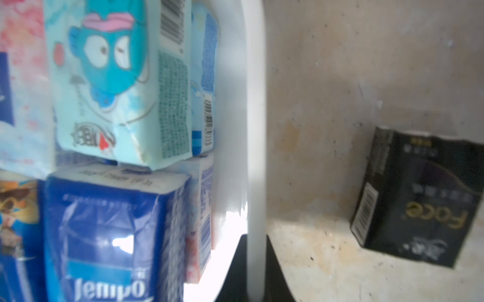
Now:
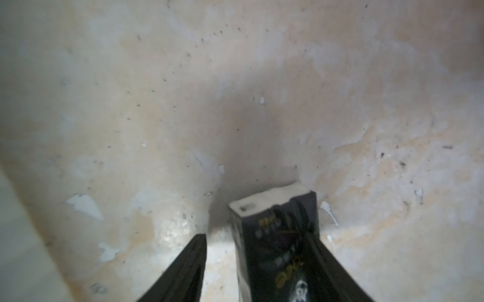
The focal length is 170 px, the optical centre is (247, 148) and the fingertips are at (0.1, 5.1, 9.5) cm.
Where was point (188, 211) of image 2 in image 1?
[333, 136]
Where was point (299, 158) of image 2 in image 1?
[470, 115]
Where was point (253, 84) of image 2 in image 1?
[446, 24]
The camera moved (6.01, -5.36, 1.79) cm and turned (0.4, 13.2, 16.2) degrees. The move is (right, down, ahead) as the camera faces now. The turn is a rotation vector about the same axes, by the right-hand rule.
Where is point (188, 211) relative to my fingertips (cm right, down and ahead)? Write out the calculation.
Same point in image 1: (333, 136)
Lens distortion: small
Without the rotation = (333, 136) rotated by (-0.4, -13.2, -16.2) degrees = (283, 122)
Shift in x = 283 - 188 = 95 px
Pixels from centre = 283 - 247 = 36 px
Depth = (focal length × move right - pixels from centre × move ahead) / shift = (170 × 6.01 - 36 × 1.79) / 95 = (1021.7 - 64.44) / 95 = 957.26 / 95 = 10.1 cm
Right of the camera ≈ -3.5 cm
Down from the camera ≈ 3.5 cm
From the fingertips = (right, down, depth) - fingertips = (-3.5, 3.5, 10.1) - (0.1, 5.1, 9.5) = (-3.6, -1.6, 0.6) cm
Between the fingers? maybe
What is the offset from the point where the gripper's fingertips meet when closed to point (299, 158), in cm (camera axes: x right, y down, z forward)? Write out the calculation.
Same point in image 1: (470, 115)
Lens distortion: small
Without the rotation = (470, 115) rotated by (-0.4, -13.2, -16.2) degrees = (374, 80)
Shift in y = 80 - 158 = -78 px
Pixels from centre = 80 - 148 = -68 px
Depth = (focal length × move down - pixels from centre × move ahead) / shift = (170 × (-5.36) - (-68) × 1.79) / (-78) = (-911.2 - (-121.72)) / (-78) = -789.48 / (-78) = 10.1 cm
Right of the camera = (x - centre x) × depth / focal length = (299 - 247) × 10.1 / 170 = 3.1 cm
Down from the camera = (y - centre y) × depth / focal length = (158 - 148) × 10.1 / 170 = 0.6 cm
From the fingertips = (right, down, depth) - fingertips = (3.1, 0.6, 10.1) - (0.1, 5.1, 9.5) = (3.0, -4.5, 0.6) cm
Between the fingers? no
